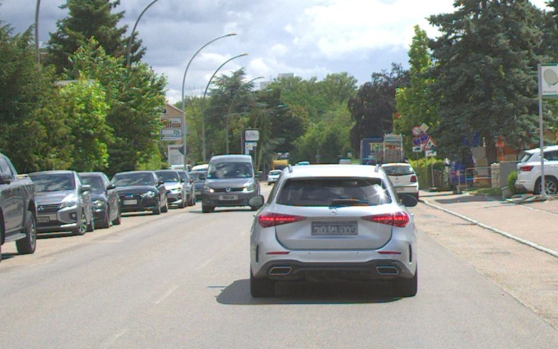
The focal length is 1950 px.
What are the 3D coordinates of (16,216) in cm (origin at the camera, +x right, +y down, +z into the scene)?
(-422, 67, 3162)

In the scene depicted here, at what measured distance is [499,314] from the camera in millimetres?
18393

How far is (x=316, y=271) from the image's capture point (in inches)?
783

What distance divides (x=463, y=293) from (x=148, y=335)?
5.71 m

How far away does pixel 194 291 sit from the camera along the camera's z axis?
869 inches

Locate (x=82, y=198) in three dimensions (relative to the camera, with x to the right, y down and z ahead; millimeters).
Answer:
(-4318, 531, 42987)

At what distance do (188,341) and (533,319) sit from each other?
3.45 m

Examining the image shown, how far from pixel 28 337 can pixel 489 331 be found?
13.0ft

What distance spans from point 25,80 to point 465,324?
32.6 m

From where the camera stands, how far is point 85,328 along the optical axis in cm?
1754

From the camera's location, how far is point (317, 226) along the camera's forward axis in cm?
1991

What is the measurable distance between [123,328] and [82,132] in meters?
46.8

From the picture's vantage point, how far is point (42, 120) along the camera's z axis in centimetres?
6110

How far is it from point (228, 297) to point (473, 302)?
9.27 ft

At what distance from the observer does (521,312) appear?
1862 centimetres

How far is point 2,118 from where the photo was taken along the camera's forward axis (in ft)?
163

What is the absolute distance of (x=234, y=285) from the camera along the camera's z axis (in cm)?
2314

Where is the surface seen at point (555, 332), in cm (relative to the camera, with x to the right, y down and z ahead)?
(236, 134, 1652)
